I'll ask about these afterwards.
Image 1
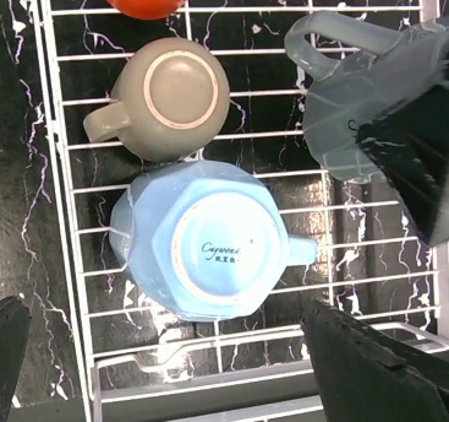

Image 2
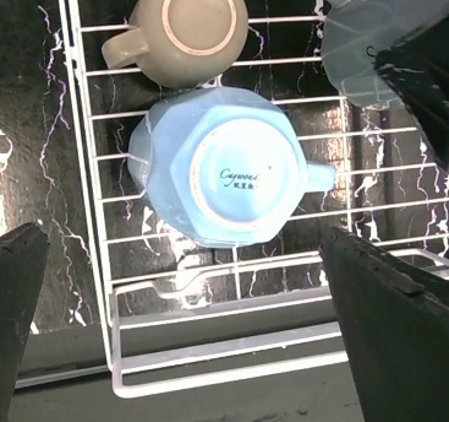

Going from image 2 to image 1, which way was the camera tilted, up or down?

Up

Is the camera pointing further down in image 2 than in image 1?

Yes

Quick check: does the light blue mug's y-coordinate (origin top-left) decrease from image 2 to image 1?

No

